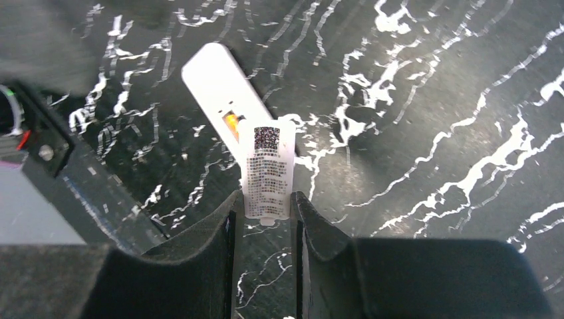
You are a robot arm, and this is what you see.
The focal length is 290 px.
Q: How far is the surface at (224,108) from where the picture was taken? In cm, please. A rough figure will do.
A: 25 centimetres
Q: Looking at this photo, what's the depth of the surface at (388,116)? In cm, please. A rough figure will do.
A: 23 centimetres
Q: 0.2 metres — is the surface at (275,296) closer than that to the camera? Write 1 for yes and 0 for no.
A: 0
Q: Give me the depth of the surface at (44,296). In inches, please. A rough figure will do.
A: 1 inch
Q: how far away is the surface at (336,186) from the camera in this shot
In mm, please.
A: 258 millimetres
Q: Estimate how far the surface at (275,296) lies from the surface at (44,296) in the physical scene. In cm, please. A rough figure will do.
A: 31 centimetres
